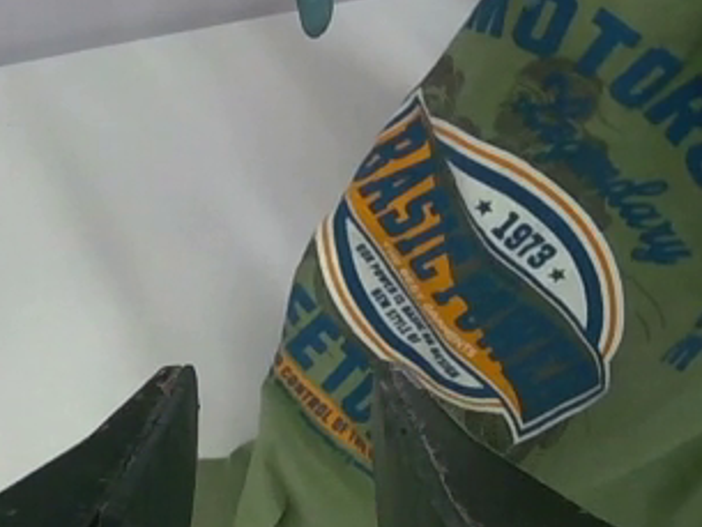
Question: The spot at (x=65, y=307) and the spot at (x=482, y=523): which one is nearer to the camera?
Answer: The spot at (x=482, y=523).

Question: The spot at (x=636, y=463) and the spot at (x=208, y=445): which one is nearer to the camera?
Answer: The spot at (x=636, y=463).

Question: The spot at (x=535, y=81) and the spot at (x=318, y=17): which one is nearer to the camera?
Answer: The spot at (x=318, y=17).

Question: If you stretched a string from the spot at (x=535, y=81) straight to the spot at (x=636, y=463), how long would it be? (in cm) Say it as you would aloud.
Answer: Sixteen centimetres.

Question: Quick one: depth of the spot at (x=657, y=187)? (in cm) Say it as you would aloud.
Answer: Thirty-four centimetres.

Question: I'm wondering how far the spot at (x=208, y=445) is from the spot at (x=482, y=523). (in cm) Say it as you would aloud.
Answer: Forty-nine centimetres.

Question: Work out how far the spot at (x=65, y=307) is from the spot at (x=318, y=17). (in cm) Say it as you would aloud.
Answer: Forty-three centimetres.

